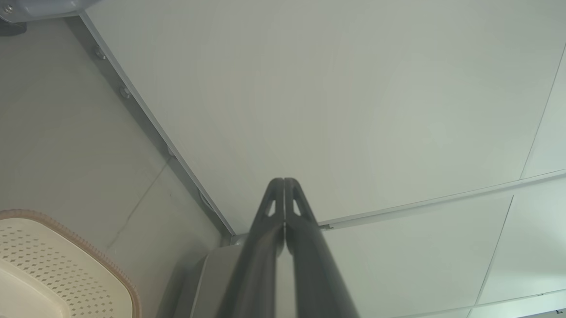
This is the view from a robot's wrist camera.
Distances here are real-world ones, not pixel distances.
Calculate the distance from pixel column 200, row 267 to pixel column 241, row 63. about 56.8 cm
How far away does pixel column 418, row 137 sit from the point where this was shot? about 70.2 cm
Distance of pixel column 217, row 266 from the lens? about 65.5 cm
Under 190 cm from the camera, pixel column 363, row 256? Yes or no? yes
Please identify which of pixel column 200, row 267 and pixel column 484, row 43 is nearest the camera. pixel column 484, row 43
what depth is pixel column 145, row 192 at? about 68.8 cm
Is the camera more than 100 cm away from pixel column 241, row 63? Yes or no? no
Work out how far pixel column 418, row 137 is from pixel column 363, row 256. about 60.0 cm
